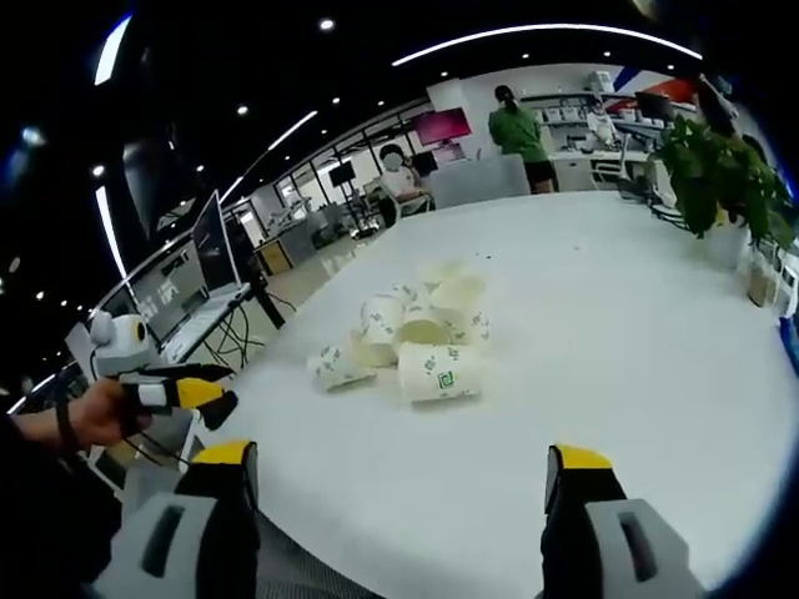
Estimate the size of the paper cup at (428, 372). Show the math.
Physical size ≈ 8.7 cm
Opposite edges: (398, 372), (482, 372)
Apparent size = 482 - 398 = 84 px
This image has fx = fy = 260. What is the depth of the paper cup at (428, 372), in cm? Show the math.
Depth = focal length * physical size / apparent size = 260 * 8.7 / 84 = 26.9 cm
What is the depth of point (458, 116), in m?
2.218
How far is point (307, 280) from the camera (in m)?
3.635
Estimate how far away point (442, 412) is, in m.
0.283
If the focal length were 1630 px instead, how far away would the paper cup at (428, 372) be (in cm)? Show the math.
Depth = focal length * physical size / apparent size = 1630 * 8.7 / 84 = 168.8 cm
